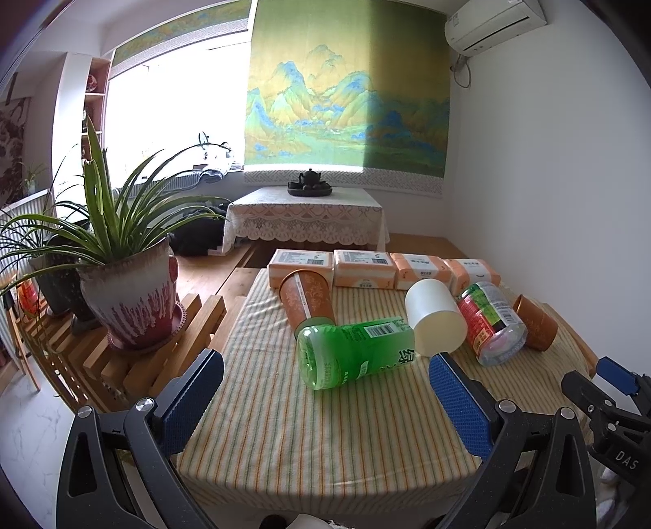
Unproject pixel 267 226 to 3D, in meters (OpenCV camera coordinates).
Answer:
(-0.272, -0.228, 1.097)

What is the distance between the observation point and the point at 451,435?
19.1cm

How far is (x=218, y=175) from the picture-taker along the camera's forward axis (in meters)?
1.54

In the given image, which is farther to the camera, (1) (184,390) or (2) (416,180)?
(2) (416,180)

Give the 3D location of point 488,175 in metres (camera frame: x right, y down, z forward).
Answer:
(0.961, -0.604, 1.180)

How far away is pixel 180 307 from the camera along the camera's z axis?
0.38 meters

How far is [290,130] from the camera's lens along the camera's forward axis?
4.858 ft

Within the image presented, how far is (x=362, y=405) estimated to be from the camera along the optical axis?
0.23 metres

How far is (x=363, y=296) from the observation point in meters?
0.42

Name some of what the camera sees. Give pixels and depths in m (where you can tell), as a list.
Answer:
- white cup [435,317]: 0.268 m
- brown cup [534,323]: 0.271 m
- potted plant [129,292]: 0.229 m
- clear bottle [490,327]
- green bottle [354,352]: 0.230 m

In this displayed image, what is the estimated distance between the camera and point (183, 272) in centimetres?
111.6

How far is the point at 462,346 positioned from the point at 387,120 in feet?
5.38

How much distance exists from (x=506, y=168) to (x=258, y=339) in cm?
142.8

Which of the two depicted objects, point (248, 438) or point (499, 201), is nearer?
point (248, 438)

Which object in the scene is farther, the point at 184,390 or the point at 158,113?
the point at 158,113

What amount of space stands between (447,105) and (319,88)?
0.92m

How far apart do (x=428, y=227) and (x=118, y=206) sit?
6.224 feet

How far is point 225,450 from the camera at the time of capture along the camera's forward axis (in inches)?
6.73
